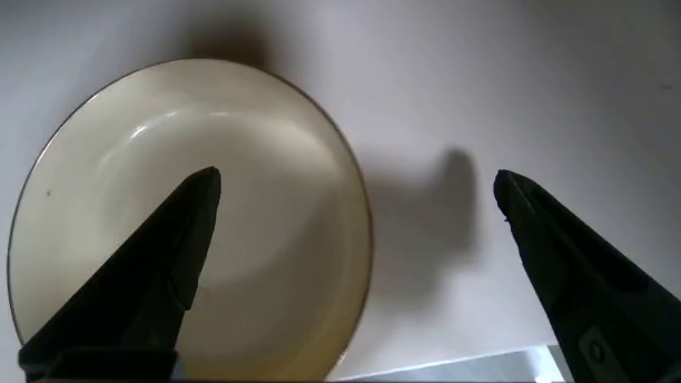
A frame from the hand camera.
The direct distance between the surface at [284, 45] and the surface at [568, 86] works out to five inches.
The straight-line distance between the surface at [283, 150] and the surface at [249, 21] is three inches.
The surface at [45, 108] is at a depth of seven inches.
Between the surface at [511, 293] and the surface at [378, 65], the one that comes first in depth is the surface at [511, 293].
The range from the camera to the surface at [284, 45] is seven inches.
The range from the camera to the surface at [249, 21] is seven inches.
